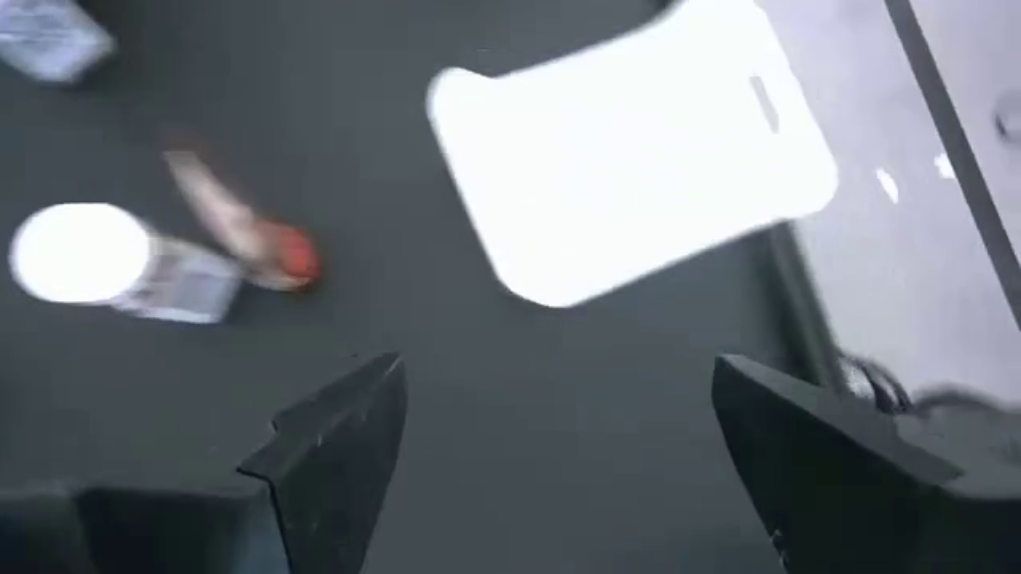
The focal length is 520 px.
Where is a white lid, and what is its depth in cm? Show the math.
Location: (80, 246)
Edges: (80, 204), (80, 302)
Size in the image = 302 - 204 = 98 px
True size ≈ 4.4 cm
Depth = focal length · true size / size in the image = 520 · 4.4 / 98 = 23.3 cm
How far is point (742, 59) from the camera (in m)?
0.314
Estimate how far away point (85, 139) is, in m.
0.338
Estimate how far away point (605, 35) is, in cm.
38.1
